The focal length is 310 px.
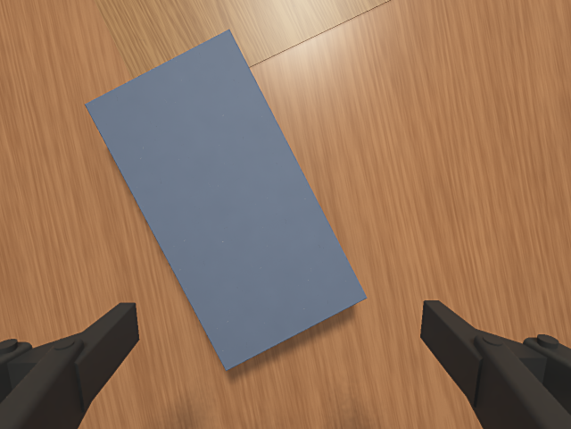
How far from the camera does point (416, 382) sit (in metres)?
0.253

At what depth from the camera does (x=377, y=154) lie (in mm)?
248

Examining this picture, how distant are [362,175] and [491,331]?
0.165 meters

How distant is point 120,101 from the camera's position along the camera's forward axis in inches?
8.29

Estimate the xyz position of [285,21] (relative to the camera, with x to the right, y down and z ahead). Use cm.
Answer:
(0.0, -15.2, 24.4)

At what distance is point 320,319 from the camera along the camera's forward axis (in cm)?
21.6

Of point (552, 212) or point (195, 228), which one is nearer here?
point (195, 228)

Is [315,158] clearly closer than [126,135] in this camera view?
No

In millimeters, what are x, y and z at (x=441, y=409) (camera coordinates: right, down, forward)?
(128, 160, 254)

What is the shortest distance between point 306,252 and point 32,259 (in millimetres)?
219

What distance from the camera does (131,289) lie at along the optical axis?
0.249 m

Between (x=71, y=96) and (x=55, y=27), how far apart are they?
5.5 cm

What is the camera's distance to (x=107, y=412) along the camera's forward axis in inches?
9.87

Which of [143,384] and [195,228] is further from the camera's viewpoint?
[143,384]

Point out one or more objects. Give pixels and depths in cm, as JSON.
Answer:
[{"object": "box", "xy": [226, 199], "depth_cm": 21.3}]

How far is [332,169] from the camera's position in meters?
0.248

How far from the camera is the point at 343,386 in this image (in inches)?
9.94

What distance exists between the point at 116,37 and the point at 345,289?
260 millimetres
